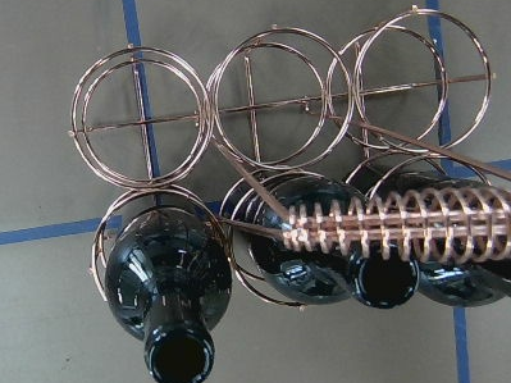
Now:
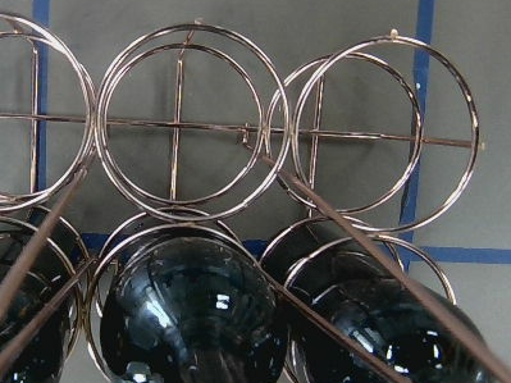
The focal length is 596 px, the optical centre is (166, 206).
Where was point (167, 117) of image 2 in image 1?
[243, 103]
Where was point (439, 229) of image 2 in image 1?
[472, 148]
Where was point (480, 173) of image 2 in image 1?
[497, 98]
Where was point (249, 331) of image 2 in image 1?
hidden
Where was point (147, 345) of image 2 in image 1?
hidden
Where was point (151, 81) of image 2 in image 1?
[227, 78]
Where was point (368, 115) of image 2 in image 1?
[399, 72]
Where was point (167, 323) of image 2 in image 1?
hidden
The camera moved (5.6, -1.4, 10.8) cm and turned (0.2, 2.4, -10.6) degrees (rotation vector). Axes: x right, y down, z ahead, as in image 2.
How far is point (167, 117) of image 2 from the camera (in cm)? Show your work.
Match in image 1: (243, 103)
Lens distortion: small
Corrected for the turn = (243, 103) rotated by (-0.2, -2.4, 10.6) degrees = (235, 119)
Parallax in x = 235 - 167 = 68 px
Pixels from centre = 235 - 166 = 69 px
Depth = (focal length * move right - pixels from centre * move ahead) / parallax = (596 * 5.6 - 69 * 10.8) / 68 = (3337.6 - 745.2) / 68 = 2592.4 / 68 = 38.1 cm
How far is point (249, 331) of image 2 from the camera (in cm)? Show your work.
Match in image 1: hidden, so can't triangulate
Depth ~ 20.3 cm
